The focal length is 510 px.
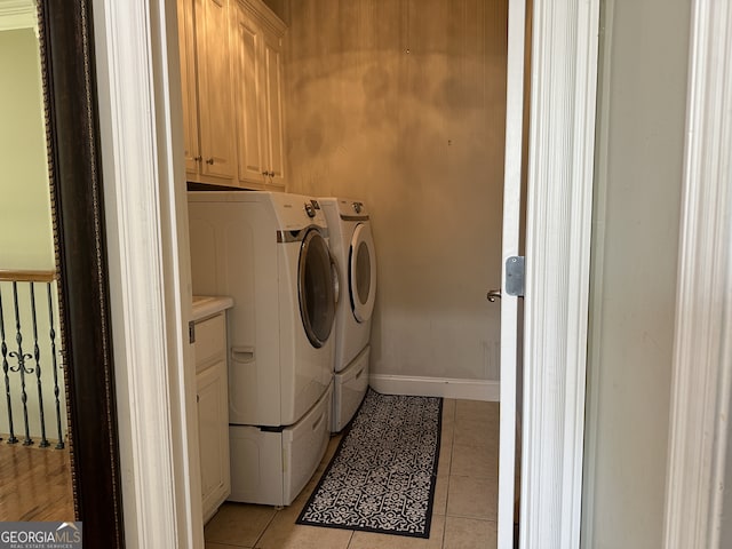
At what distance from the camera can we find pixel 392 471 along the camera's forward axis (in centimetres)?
248

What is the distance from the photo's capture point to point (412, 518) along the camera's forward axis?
2.11 metres

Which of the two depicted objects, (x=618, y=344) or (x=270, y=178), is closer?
(x=618, y=344)

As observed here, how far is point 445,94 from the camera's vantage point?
3.31 metres

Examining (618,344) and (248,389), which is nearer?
(618,344)

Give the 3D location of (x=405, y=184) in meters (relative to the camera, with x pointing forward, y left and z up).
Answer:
(3.44, -0.26, 0.60)

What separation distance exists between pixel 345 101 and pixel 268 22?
2.20ft

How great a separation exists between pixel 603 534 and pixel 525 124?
0.91 meters

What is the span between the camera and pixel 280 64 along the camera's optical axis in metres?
3.38

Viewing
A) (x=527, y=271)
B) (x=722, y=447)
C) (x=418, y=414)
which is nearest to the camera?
(x=722, y=447)

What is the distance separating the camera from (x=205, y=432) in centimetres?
187

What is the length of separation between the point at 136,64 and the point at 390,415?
8.44 feet

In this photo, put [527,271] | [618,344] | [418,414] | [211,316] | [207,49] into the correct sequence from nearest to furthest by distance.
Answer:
[618,344] → [527,271] → [211,316] → [207,49] → [418,414]

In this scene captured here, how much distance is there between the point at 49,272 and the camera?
3.96 ft

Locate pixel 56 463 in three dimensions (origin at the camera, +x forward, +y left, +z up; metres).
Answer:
(1.26, 0.76, -0.47)

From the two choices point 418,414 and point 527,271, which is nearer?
point 527,271

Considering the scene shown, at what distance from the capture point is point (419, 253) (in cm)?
348

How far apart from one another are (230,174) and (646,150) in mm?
2236

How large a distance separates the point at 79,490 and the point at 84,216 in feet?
2.11

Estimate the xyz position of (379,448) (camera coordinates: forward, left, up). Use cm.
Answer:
(273, -7, -93)

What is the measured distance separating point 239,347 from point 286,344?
20 centimetres

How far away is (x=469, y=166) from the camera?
131 inches

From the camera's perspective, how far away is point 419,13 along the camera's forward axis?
10.8ft
